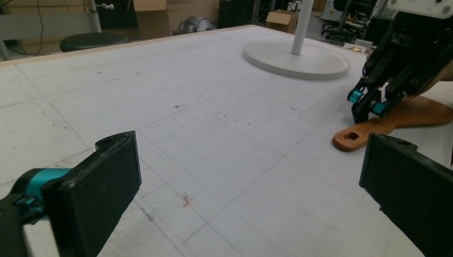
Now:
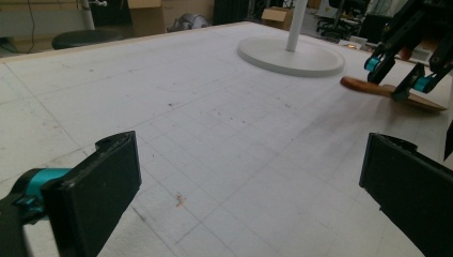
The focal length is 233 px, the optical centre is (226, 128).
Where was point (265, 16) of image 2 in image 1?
[270, 19]
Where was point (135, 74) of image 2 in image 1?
[142, 76]
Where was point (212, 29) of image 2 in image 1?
[216, 32]
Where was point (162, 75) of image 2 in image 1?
[169, 77]
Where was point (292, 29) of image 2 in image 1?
[297, 32]
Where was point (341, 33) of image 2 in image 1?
[346, 36]
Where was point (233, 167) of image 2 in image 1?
[239, 169]
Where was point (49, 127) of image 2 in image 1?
[59, 128]
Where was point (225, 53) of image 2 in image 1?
[231, 55]
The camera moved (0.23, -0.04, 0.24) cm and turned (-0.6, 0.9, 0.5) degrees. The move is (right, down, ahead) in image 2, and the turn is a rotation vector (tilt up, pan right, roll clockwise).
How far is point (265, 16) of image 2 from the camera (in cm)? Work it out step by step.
Same point in image 1: (270, 19)
Lens distortion: small
Corrected for the turn = (270, 19) rotated by (0.6, -0.9, -0.5) degrees = (265, 16)
Disparity in x = 265 − 265 = 0 px, too small to triangulate
Estimated depth ≈ 261.5 cm
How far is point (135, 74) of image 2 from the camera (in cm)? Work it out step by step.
Same point in image 1: (142, 76)
Lens distortion: small
Corrected for the turn = (142, 76) rotated by (0.6, -0.9, -0.5) degrees = (137, 74)
Disparity in x = 137 − 135 = 2 px, too small to triangulate
Estimated depth ≈ 33.9 cm
